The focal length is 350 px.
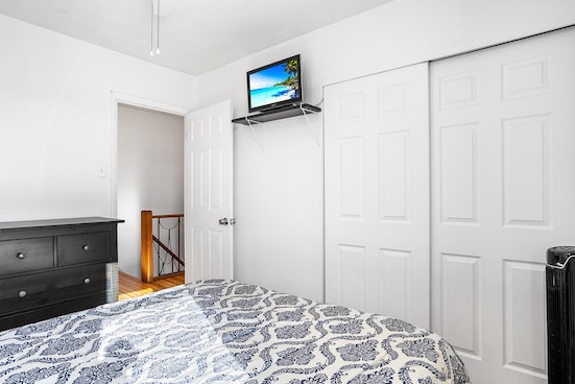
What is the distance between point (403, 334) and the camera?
1.38m

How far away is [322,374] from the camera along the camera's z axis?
1.06m

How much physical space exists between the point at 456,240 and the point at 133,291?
3.81 m

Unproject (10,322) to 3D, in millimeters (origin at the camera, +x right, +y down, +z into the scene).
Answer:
(-1731, 820, 2124)

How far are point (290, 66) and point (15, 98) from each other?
84.8 inches

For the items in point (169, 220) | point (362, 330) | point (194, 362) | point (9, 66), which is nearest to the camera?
point (194, 362)

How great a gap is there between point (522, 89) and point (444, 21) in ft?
2.18

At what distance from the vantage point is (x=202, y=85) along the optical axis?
3928 mm

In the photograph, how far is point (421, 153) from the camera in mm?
2376

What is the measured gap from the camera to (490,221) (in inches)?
84.4

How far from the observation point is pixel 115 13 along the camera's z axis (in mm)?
2622

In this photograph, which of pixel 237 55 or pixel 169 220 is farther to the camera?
pixel 169 220

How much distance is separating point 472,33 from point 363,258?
5.38 ft

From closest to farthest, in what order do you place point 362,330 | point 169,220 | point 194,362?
point 194,362, point 362,330, point 169,220

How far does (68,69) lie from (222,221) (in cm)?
187

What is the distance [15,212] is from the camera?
2650 mm

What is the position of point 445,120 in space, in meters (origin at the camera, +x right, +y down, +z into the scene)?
(1.03, -0.47, 2.32)

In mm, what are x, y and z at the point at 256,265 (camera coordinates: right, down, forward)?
(-309, 723, 3397)

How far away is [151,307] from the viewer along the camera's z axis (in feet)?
5.41

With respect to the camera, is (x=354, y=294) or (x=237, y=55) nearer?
(x=354, y=294)

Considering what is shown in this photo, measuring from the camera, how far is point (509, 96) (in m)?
2.10

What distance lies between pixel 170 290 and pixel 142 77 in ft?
8.06

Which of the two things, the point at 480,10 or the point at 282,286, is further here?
the point at 282,286
